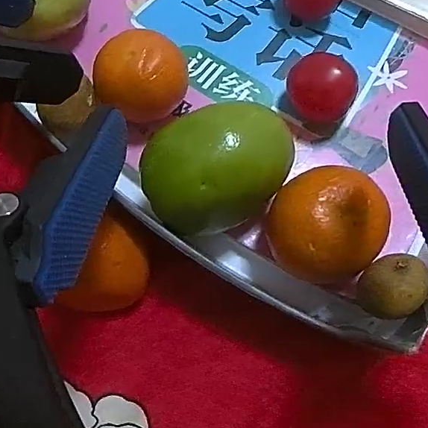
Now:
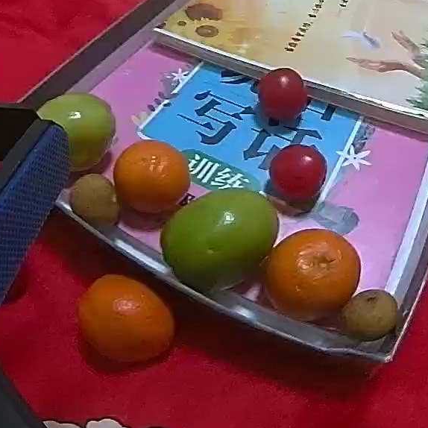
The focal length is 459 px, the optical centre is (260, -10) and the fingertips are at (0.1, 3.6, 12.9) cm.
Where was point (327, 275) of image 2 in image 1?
[351, 232]
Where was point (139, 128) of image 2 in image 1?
[134, 15]
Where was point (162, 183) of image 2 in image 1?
[152, 86]
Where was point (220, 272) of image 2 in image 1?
[212, 212]
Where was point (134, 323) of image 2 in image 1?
[99, 268]
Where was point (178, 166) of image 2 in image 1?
[174, 65]
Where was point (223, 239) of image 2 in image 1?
[221, 171]
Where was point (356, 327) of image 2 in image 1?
[376, 301]
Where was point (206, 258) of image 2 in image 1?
[197, 195]
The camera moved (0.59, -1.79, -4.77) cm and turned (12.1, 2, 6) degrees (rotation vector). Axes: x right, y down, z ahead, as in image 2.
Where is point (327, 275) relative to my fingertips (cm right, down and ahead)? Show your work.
Same point in image 1: (351, 232)
Lens distortion: too large to triangulate
Estimated depth ~ 15.4 cm
Right of the camera ~ 2.6 cm
Down from the camera ~ 11.2 cm
Offset = (right, down, depth) - fingertips = (2.6, 11.2, 15.4) - (0.1, 3.6, 12.9) = (2.5, 7.6, 2.5) cm
Between the fingers? no
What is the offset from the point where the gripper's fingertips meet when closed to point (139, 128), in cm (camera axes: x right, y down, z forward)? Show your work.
Same point in image 1: (134, 15)
Lens distortion: too large to triangulate
Estimated depth ~ 25.8 cm
Right of the camera ~ -7.2 cm
Down from the camera ~ 8.2 cm
Offset = (right, down, depth) - fingertips = (-7.2, 8.2, 25.8) - (0.1, 3.6, 12.9) = (-7.3, 4.6, 12.9) cm
Between the fingers? no
